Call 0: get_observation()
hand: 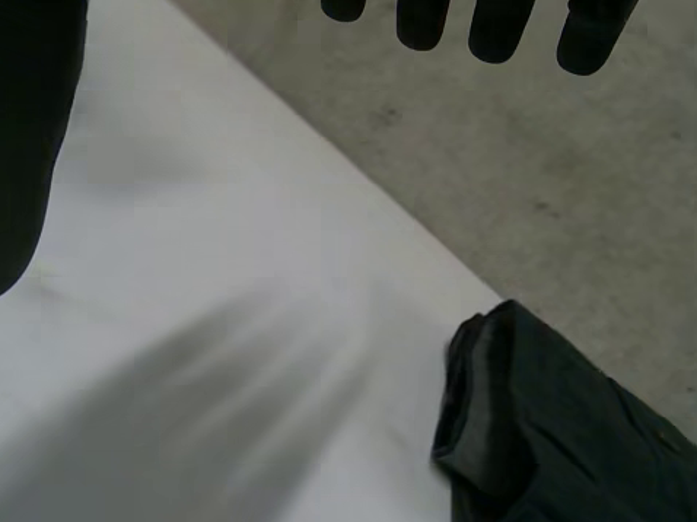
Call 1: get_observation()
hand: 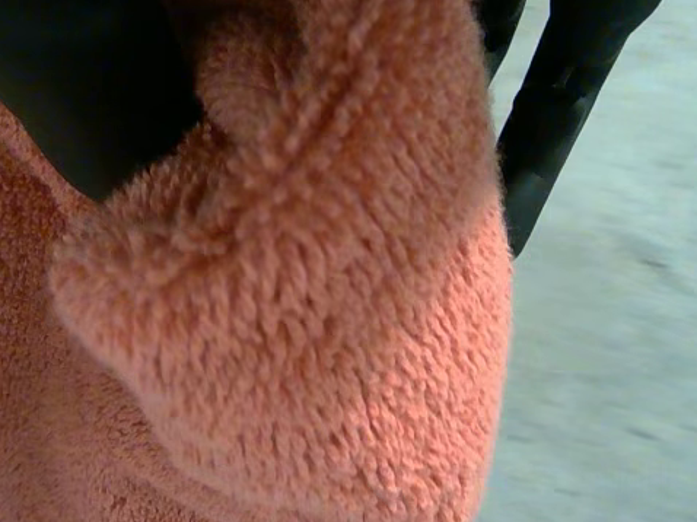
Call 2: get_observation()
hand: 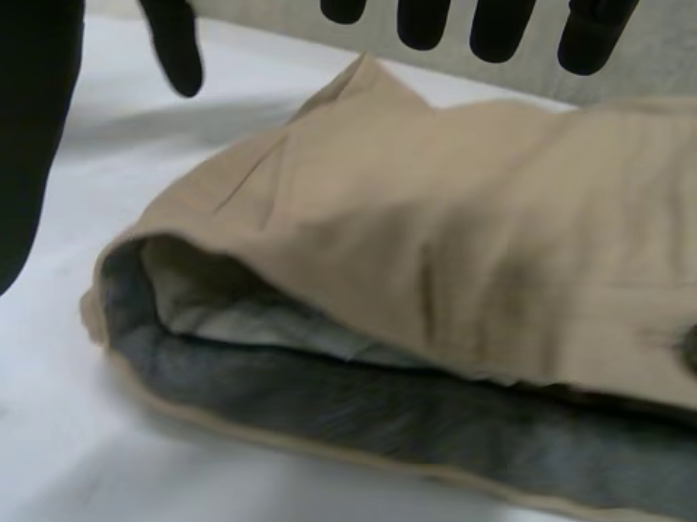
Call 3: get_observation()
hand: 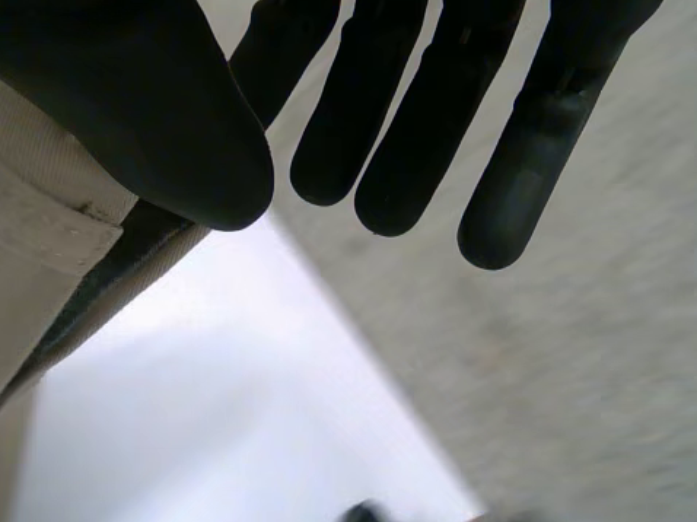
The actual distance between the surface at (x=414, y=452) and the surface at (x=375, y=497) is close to 13 centimetres.
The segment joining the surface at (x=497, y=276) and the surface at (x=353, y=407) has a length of 23 centimetres.
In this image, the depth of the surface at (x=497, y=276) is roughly 69 centimetres.
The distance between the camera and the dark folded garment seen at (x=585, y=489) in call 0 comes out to 27 centimetres.
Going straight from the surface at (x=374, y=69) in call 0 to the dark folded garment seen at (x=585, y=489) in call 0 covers 53 centimetres.
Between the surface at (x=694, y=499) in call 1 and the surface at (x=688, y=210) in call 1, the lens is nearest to the surface at (x=694, y=499) in call 1.
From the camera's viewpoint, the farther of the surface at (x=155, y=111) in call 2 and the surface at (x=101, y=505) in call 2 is the surface at (x=155, y=111) in call 2.
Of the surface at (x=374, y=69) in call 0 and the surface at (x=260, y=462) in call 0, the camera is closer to the surface at (x=260, y=462) in call 0.
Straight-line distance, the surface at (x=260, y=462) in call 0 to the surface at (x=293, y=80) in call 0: 55 centimetres.
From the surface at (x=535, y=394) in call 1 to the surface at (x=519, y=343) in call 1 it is 4 centimetres.
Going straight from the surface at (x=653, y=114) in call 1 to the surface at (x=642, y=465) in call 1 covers 32 centimetres.
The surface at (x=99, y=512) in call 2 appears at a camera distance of 16 centimetres.
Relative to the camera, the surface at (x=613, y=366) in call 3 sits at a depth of 67 centimetres.
